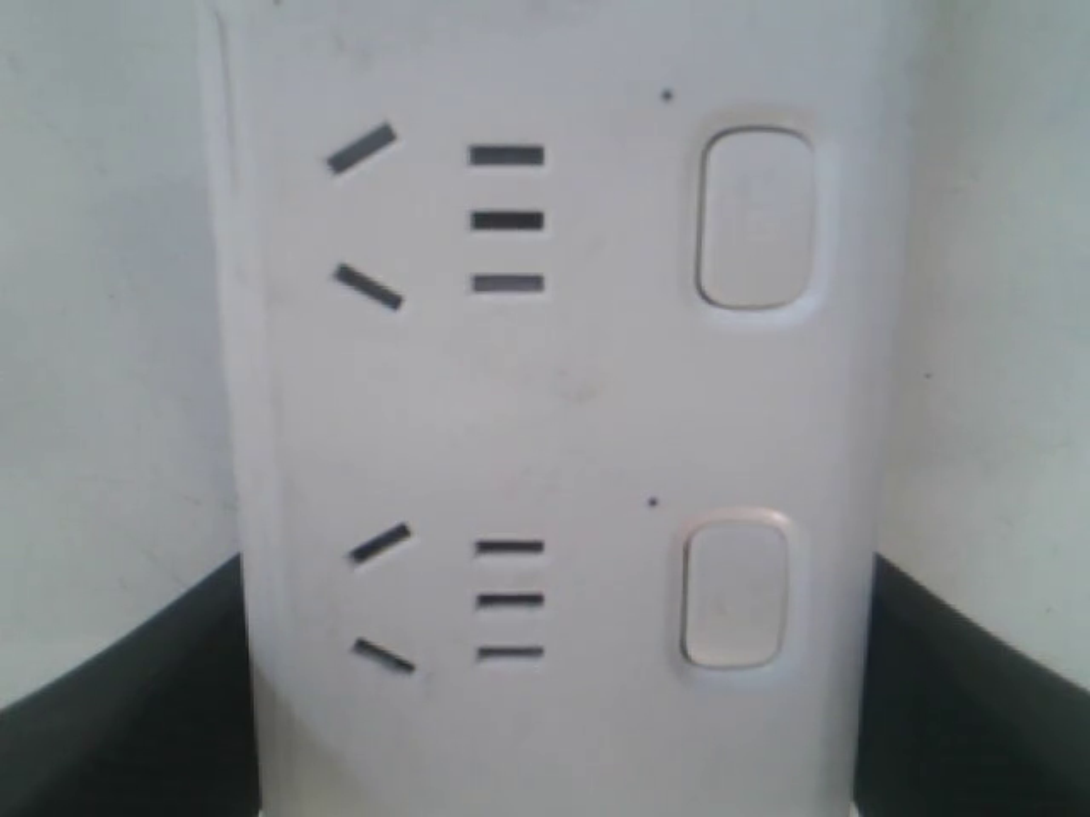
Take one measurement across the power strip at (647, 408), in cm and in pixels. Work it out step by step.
Physical size ≈ 5.7 cm
Opposite edges: (230, 408), (888, 408)
Size in pixels = 888 - 230 = 658 px
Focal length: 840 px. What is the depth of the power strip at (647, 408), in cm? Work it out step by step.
Distance from the camera = focal length × physical size / size in pixels = 840 × 5.7 / 658 = 7.3 cm
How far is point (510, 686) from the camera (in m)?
0.080
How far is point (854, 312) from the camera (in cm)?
7.0
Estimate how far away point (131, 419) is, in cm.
11.0
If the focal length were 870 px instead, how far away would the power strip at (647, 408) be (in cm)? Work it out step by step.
Distance from the camera = focal length × physical size / size in pixels = 870 × 5.7 / 658 = 7.5 cm
